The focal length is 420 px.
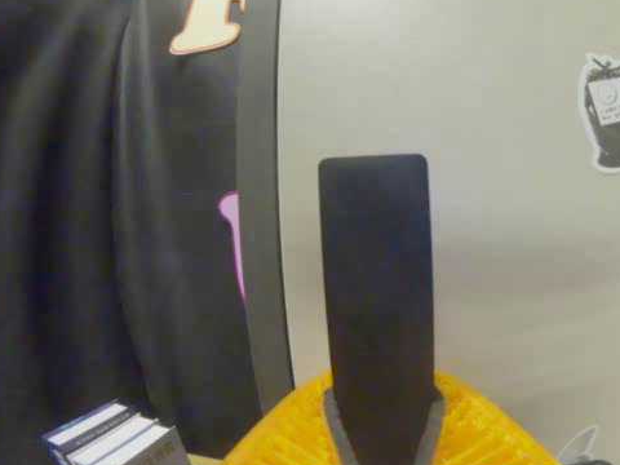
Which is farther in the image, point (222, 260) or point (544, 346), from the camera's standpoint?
point (222, 260)

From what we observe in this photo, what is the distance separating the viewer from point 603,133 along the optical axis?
5.08 inches

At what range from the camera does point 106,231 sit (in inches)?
33.46

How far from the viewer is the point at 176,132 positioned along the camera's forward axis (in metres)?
0.839

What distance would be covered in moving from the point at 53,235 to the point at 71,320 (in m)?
0.188

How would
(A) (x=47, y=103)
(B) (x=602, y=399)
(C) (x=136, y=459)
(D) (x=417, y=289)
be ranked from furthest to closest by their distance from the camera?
1. (A) (x=47, y=103)
2. (C) (x=136, y=459)
3. (B) (x=602, y=399)
4. (D) (x=417, y=289)

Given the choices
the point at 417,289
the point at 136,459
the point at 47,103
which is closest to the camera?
the point at 417,289

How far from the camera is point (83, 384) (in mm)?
716

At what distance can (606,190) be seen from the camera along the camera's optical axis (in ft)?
0.430

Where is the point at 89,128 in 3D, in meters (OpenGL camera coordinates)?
(-0.488, 0.238, -0.805)

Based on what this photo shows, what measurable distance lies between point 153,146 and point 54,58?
0.317 m

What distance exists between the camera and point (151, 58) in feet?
2.814

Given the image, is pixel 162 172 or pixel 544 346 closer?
pixel 544 346

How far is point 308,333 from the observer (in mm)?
164

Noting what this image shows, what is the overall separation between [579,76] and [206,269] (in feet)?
2.542

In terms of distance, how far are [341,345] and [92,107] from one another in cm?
91.4

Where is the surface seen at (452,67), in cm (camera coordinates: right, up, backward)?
(5.2, 7.1, -14.2)

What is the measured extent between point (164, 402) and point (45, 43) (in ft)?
2.915

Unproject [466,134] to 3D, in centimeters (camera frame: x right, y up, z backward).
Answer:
(5.7, 4.1, -14.3)

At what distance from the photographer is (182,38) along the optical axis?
835 millimetres

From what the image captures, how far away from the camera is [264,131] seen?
0.163 meters

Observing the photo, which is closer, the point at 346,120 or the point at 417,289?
the point at 417,289

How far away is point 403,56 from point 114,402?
1.925 ft
